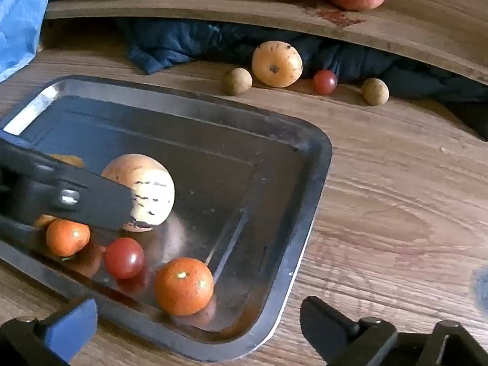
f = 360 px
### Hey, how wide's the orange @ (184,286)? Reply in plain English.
Approximately 3.4 centimetres.

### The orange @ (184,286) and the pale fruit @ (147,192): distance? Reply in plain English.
approx 6.1 centimetres

